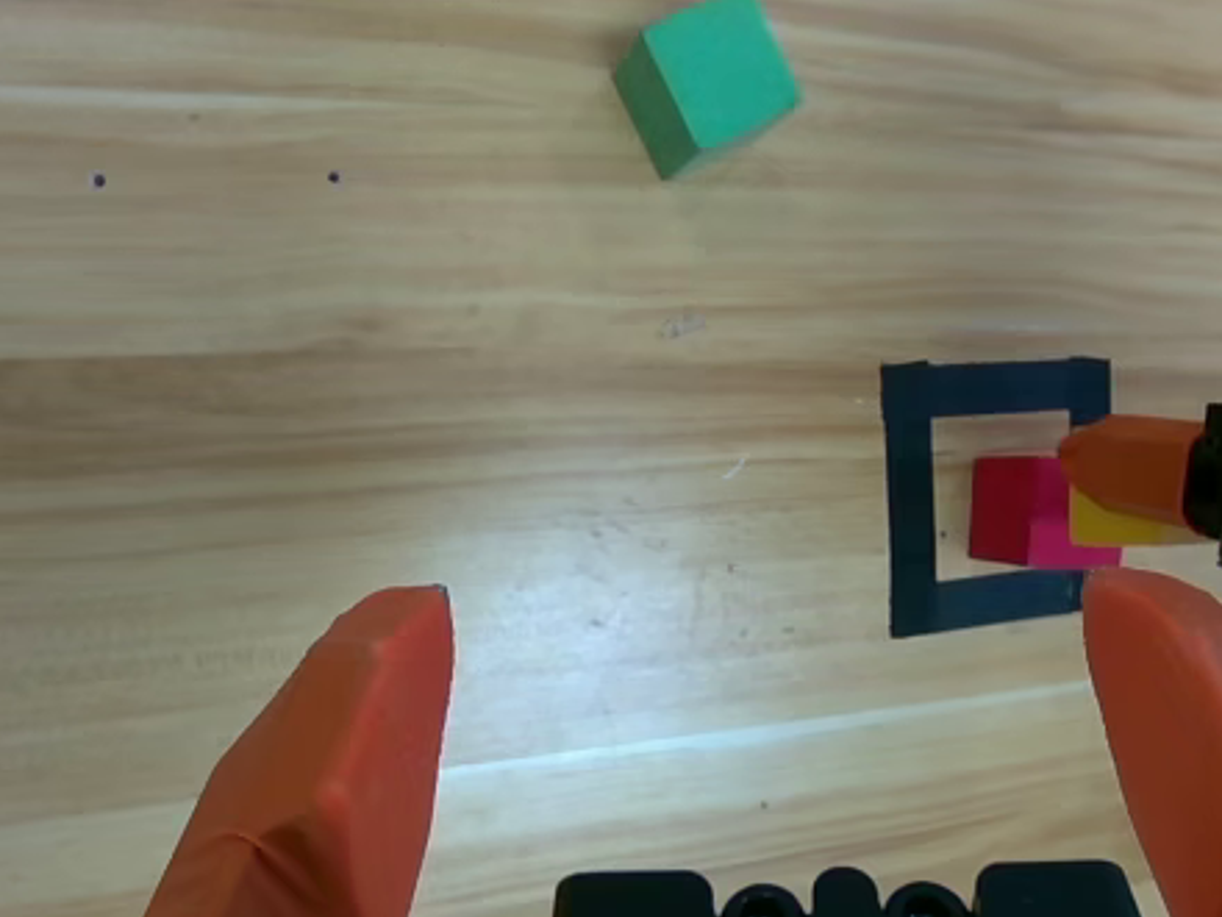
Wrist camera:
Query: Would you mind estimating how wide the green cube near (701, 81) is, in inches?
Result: 2.1 in
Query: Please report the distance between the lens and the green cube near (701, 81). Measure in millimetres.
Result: 335 mm
